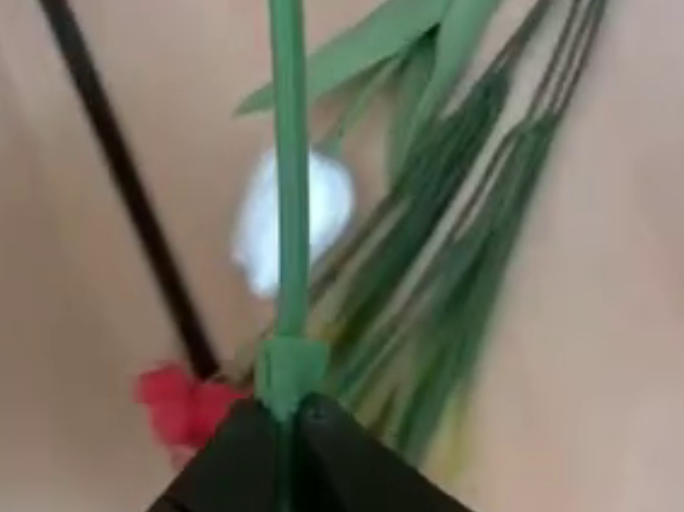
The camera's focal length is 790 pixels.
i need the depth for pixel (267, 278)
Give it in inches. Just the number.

10

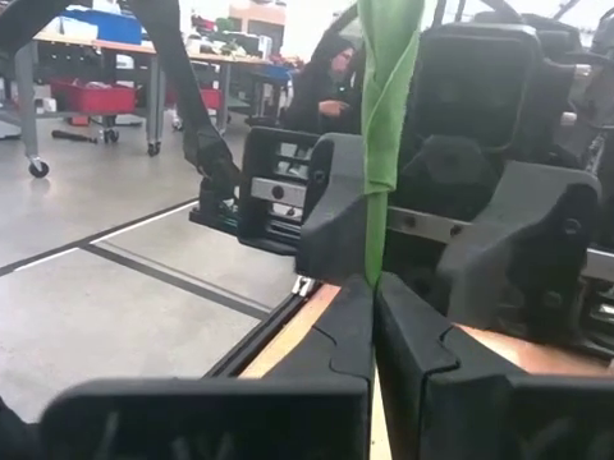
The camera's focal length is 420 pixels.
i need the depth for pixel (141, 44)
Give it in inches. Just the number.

129

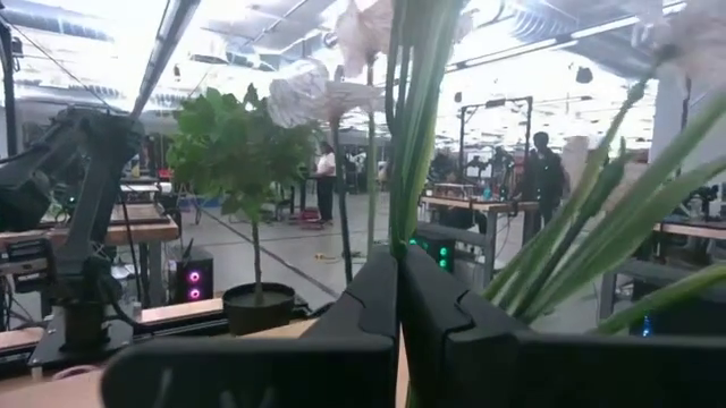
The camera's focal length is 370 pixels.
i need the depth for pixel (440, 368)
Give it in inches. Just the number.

3

